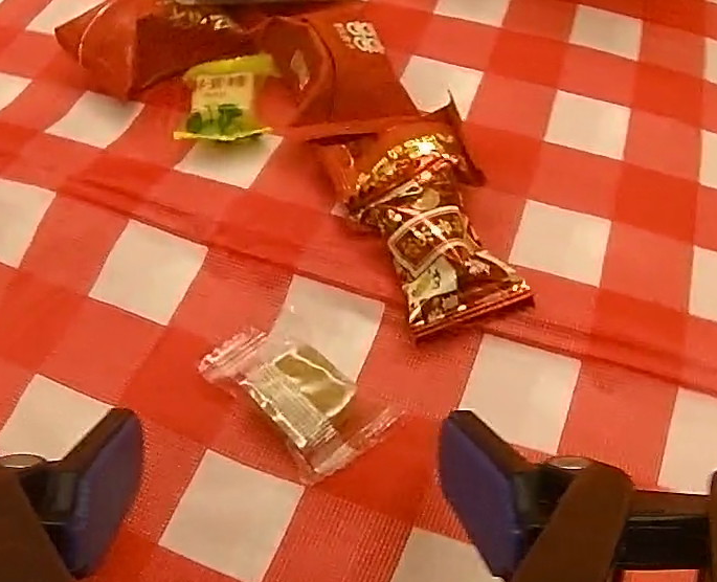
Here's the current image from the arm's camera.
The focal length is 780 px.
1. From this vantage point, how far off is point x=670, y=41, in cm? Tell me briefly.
The distance from the camera to point x=670, y=41 is 28.7 cm.
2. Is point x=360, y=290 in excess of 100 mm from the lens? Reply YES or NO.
YES
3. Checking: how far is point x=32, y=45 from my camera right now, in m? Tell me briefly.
In this image, the depth of point x=32, y=45 is roughly 0.297 m.
